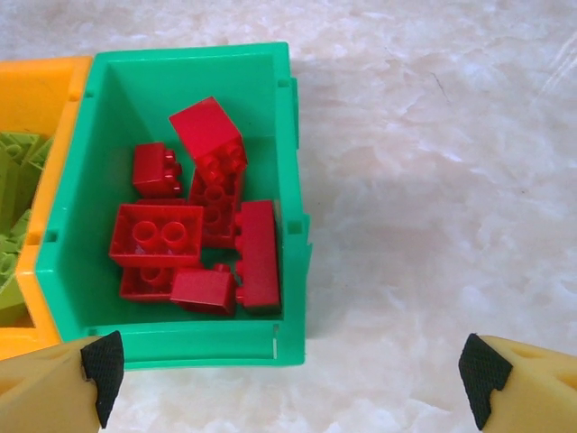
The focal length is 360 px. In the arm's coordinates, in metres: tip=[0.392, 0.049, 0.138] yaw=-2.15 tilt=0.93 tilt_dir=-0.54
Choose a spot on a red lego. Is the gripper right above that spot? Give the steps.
Red lego: pixel (157, 169)
Spot straight below the gripper: (302, 380)
Offset right in the image ≈ -0.090 m
Offset up in the image ≈ 0.125 m
Image right, in the arm's axes = (cos(yaw), sin(yaw)) = (cos(-2.15), sin(-2.15)) = (-0.547, -0.837)
Image up, in the arm's axes = (-sin(yaw), cos(yaw)) = (0.837, -0.547)
Move = offset right * image right + offset up * image up = -0.090 * (-0.547, -0.837) + 0.125 * (0.837, -0.547) = (0.154, 0.007) m
New position = tip + move = (0.392, 0.049) + (0.154, 0.007) = (0.546, 0.056) m
Distance to move = sqrt(0.154^2 + 0.007^2) = 0.154 m
Lined up (within 0.02 m)? 0.154 >= 0.02, so no
